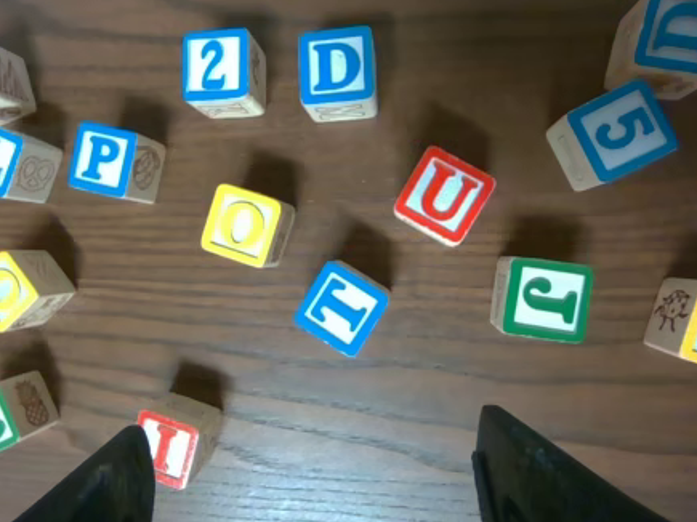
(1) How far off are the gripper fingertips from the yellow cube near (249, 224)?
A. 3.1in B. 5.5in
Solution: B. 5.5in
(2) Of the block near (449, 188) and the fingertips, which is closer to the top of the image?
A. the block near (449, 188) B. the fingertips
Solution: A. the block near (449, 188)
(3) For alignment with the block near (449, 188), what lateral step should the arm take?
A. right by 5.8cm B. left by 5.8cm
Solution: A. right by 5.8cm
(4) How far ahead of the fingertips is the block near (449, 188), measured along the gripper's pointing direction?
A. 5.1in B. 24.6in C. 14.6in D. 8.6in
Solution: A. 5.1in
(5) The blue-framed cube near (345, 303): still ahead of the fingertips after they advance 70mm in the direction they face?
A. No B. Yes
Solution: B. Yes
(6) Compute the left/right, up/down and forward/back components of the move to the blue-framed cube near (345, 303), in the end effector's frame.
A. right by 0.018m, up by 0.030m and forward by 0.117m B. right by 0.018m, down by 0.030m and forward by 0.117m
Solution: B. right by 0.018m, down by 0.030m and forward by 0.117m
